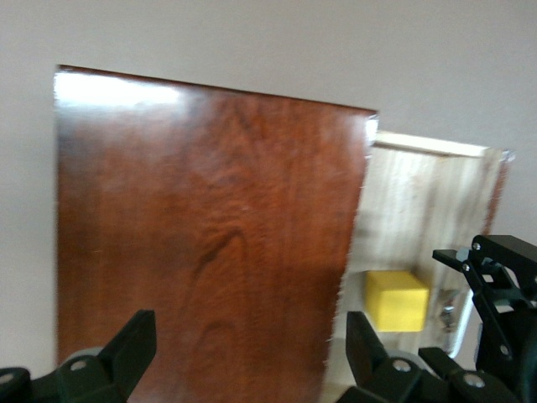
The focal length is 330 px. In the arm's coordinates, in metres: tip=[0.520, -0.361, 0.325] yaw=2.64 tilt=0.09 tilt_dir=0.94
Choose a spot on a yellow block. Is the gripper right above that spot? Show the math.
Yellow block: at (396, 295)
Spot straight below the gripper: (260, 252)
Offset right in the picture: about 0.136 m
Offset up in the picture: about -0.063 m
Picture right, in the arm's axes = (cos(yaw), sin(yaw)) = (cos(2.64), sin(2.64)) = (-0.877, 0.481)
Picture up, in the arm's axes = (-sin(yaw), cos(yaw)) = (-0.481, -0.877)
Move = offset right * picture right + offset up * picture up = 0.136 * (-0.877, 0.481) + (-0.063) * (-0.481, -0.877) = (-0.089, 0.121) m
Target = tip + move = (0.520, -0.361) + (-0.089, 0.121) = (0.431, -0.240) m
Distance to move = sqrt((-0.089)^2 + 0.121^2) = 0.150 m
Lined up (within 0.02 m)? 0.150 >= 0.02, so no
